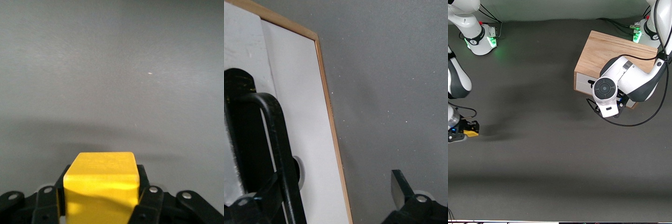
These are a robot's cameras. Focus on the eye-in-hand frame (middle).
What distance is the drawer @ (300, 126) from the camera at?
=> approx. 8.3in
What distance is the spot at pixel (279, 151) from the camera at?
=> approx. 5.3in
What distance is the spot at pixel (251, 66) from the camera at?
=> approx. 6.4in
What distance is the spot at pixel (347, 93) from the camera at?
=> approx. 11.0in
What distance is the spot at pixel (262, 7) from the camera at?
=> approx. 7.3in
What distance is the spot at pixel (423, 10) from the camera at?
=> approx. 8.6in
